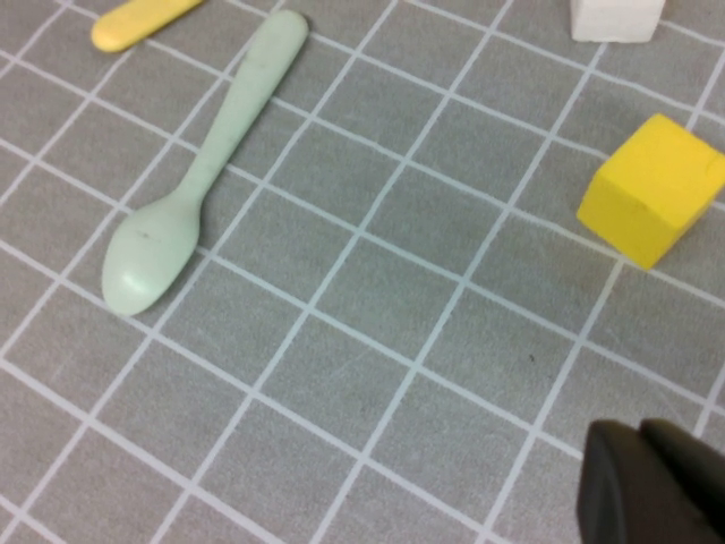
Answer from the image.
> Of the two, the point at [477, 511] and the point at [62, 155], which one is farther back?
The more distant is the point at [62, 155].
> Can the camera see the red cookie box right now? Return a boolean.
False
> Where in the image do you see a spoon, and how far from the camera (in cm)?
[193, 181], 29.2 cm
